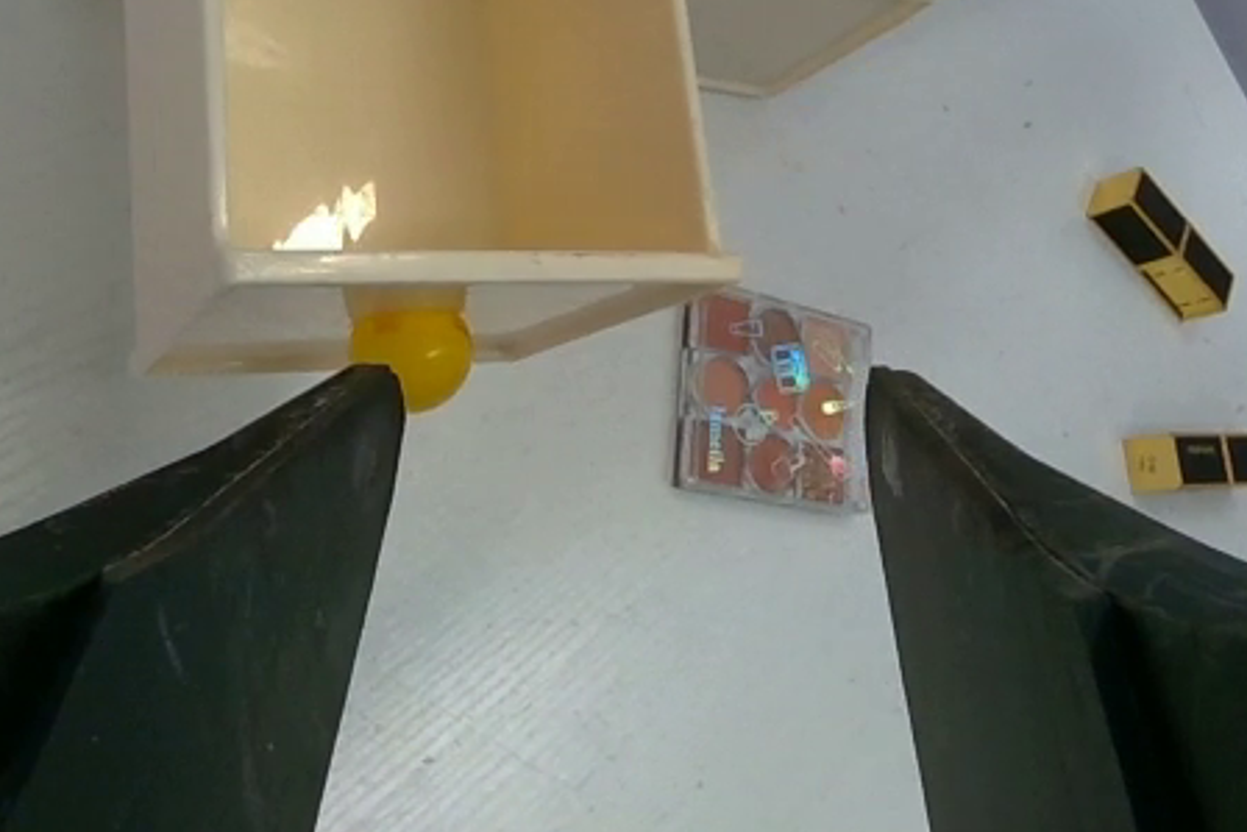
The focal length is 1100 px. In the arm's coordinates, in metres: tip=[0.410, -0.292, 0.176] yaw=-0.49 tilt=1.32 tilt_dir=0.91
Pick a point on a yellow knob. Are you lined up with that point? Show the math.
Yellow knob: at (424, 343)
Going straight down, the gripper lands at: (305, 533)
Gap right in the picture ≈ -0.019 m, ignoring height (the point only appears right of the landing spot because of the viewpoint)
Gap up in the picture ≈ 0.012 m
Picture right, in the arm's axes = (cos(yaw), sin(yaw)) = (cos(-0.49), sin(-0.49)) = (0.882, -0.471)
Picture up, in the arm's axes = (-sin(yaw), cos(yaw)) = (0.471, 0.882)
Move = gap right × picture right + gap up × picture up = -0.019 × (0.882, -0.471) + 0.012 × (0.471, 0.882) = (-0.011, 0.020) m
New position = tip + move = (0.410, -0.292) + (-0.011, 0.020) = (0.399, -0.272) m
Length of the move = √((-0.011)² + 0.020²) = 0.023 m
Lined up (within 0.02 m)? 0.023 ≥ 0.02, so no
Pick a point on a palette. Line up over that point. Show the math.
Palette: at (772, 371)
Going straight down, the gripper lands at: (305, 533)
Gap right in the picture ≈ 0.140 m
Gap up in the picture ≈ 0.063 m
Picture right, in the arm's axes = (cos(yaw), sin(yaw)) = (cos(-0.49), sin(-0.49)) = (0.882, -0.471)
Picture up, in the arm's axes = (-sin(yaw), cos(yaw)) = (0.471, 0.882)
Move = gap right × picture right + gap up × picture up = 0.140 × (0.882, -0.471) + 0.063 × (0.471, 0.882) = (0.153, -0.010) m
New position = tip + move = (0.410, -0.292) + (0.153, -0.010) = (0.563, -0.302) m
Length of the move = √(0.153² + (-0.010)²) = 0.153 m
Lined up to begin with (within 0.02 m)? 0.153 ≥ 0.02, so no
